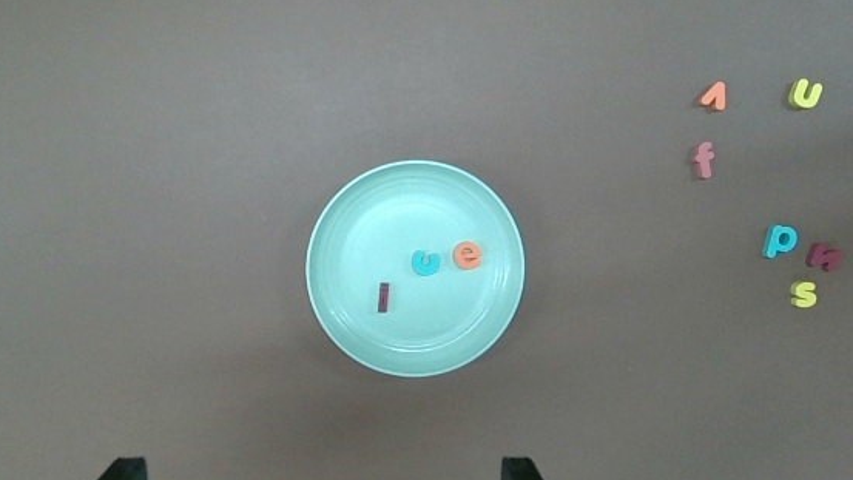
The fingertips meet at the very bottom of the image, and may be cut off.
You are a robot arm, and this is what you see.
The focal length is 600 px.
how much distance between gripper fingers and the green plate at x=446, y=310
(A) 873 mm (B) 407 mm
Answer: (B)
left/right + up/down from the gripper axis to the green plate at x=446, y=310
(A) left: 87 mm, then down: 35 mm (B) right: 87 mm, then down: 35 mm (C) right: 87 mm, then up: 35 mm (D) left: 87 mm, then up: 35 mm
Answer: (B)
